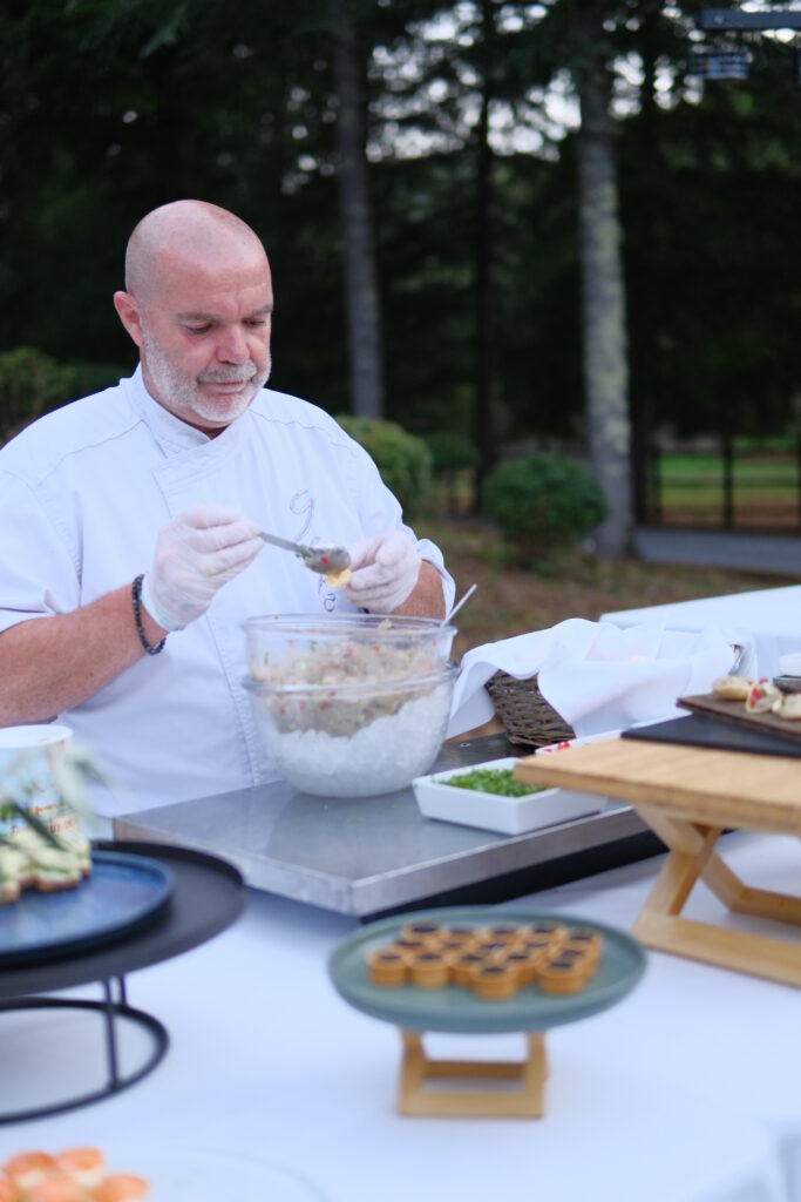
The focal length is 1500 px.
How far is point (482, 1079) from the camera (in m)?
0.943
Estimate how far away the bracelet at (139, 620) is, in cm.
144.0
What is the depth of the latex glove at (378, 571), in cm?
153.0
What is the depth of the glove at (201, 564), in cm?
143.0
